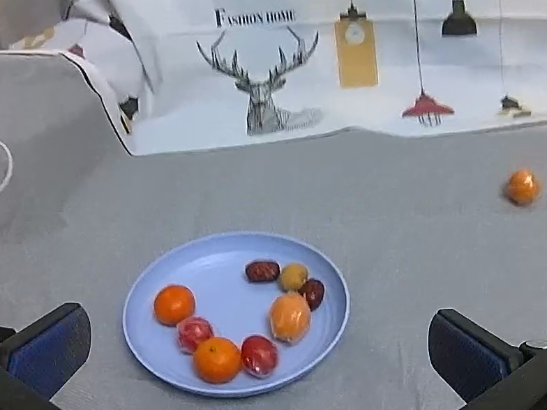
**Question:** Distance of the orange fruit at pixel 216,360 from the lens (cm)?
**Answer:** 38.8 cm

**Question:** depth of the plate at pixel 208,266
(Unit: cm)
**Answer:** 51.4 cm

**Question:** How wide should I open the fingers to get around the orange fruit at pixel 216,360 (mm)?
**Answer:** 39 mm

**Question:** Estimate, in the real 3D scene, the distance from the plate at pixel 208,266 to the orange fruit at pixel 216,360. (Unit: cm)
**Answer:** 13.9 cm

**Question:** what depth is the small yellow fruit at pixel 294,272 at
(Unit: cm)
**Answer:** 47.7 cm

